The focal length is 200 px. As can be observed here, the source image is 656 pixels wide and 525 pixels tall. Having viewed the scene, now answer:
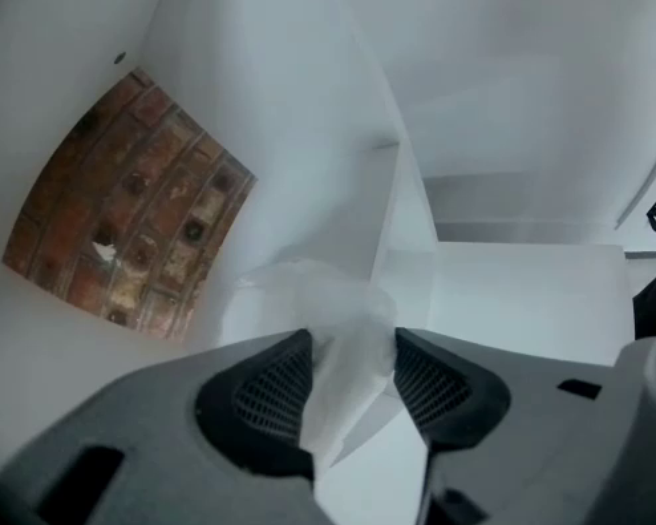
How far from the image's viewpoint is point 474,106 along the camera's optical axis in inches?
12.39

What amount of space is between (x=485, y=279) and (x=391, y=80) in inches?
19.13

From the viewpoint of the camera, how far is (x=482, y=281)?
0.316 metres

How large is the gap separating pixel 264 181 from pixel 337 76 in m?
0.197

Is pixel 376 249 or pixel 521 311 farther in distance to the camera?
pixel 521 311

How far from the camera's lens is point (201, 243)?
1.039 feet

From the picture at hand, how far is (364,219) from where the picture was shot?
0.488 feet

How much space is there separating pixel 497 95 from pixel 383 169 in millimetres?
454

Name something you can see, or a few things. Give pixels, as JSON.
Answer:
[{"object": "pack", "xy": [324, 298]}]

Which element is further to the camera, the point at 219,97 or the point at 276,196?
the point at 276,196

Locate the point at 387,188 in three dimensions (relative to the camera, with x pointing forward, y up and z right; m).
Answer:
(0.147, 0.059, 0.047)

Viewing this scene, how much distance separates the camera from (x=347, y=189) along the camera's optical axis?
0.172 m

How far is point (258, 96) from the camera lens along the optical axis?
15.1cm

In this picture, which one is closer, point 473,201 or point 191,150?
point 191,150

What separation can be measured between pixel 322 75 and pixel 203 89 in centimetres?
14.0

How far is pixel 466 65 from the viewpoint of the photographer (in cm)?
23.9

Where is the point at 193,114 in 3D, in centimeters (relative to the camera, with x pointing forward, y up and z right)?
(19.3, 17.9, -17.9)

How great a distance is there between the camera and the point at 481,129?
357mm
